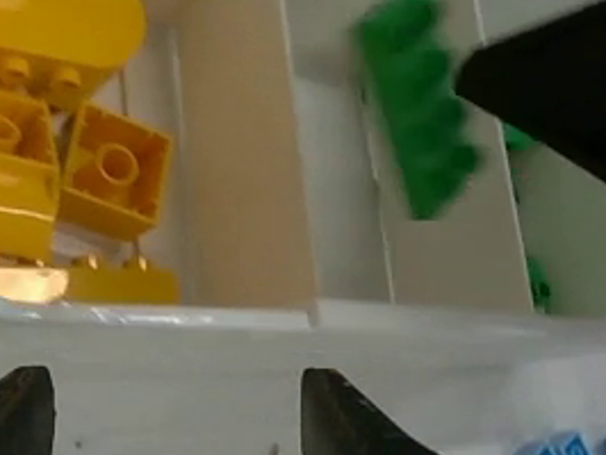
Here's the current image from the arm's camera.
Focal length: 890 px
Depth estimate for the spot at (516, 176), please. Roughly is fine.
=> 16 in or so.
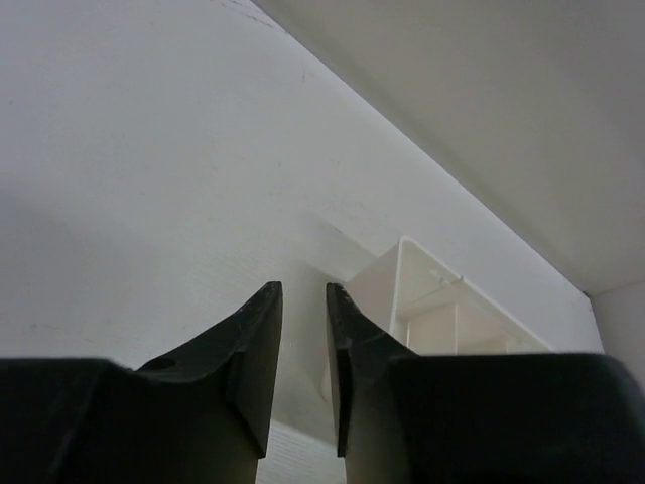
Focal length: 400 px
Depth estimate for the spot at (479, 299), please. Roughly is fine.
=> 15 in or so.
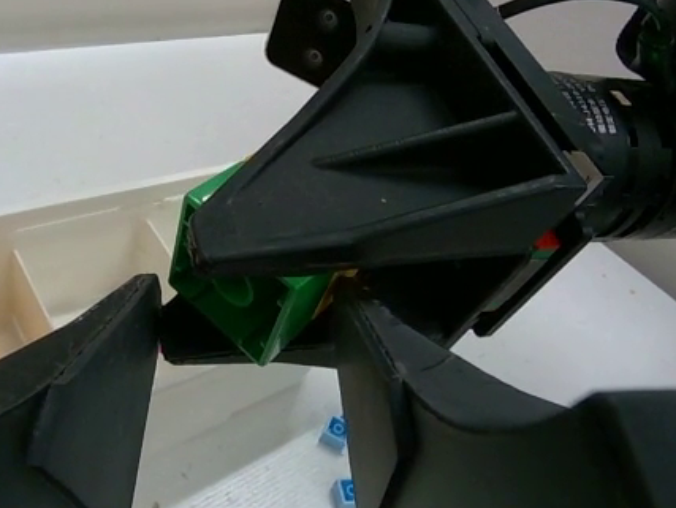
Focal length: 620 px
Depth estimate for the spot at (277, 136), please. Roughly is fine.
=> 5 in or so.
